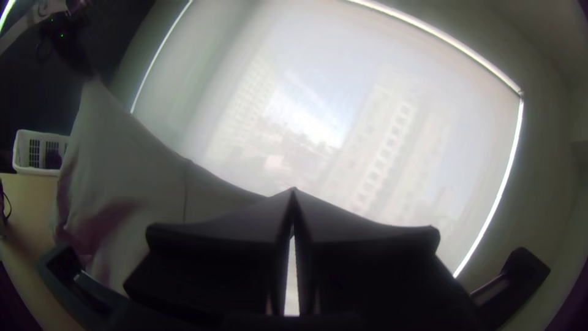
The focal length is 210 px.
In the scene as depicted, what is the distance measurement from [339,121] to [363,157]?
149mm

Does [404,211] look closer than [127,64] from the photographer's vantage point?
Yes

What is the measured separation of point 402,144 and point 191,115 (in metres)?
0.885

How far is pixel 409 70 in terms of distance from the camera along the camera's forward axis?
2.202 ft

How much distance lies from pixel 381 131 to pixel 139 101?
1.301m

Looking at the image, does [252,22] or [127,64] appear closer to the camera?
[252,22]

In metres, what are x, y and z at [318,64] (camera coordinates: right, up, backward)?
(0.089, 0.290, -0.759)

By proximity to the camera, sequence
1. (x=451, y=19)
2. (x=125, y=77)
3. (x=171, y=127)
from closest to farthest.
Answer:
(x=451, y=19) < (x=171, y=127) < (x=125, y=77)

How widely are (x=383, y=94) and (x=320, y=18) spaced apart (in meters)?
0.417

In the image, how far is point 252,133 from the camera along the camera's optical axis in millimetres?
798

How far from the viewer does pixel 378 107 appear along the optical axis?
691 millimetres

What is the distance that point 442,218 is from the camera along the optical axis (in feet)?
1.934

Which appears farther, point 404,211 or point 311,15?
point 311,15

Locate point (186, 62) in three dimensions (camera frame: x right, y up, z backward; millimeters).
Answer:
(-561, 404, -937)

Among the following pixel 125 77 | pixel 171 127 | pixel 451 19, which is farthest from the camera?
pixel 125 77

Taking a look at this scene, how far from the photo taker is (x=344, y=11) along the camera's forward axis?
75.3 centimetres

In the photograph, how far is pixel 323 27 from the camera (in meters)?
0.770

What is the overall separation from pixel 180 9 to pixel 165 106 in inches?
27.58

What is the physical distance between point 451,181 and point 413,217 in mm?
196

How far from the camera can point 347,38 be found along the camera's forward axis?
74.1cm

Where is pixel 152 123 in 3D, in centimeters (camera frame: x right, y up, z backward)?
(-77.0, 9.3, -95.4)

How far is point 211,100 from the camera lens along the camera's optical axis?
0.865 meters

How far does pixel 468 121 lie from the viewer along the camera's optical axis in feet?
1.949
